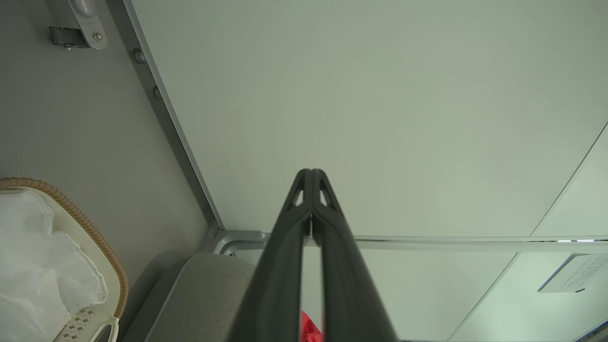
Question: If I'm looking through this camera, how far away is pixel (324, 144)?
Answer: 0.652 meters

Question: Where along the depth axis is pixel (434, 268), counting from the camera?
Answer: 0.936 meters

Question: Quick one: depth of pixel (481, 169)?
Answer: 0.642 meters

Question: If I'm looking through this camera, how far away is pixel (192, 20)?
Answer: 0.493 meters

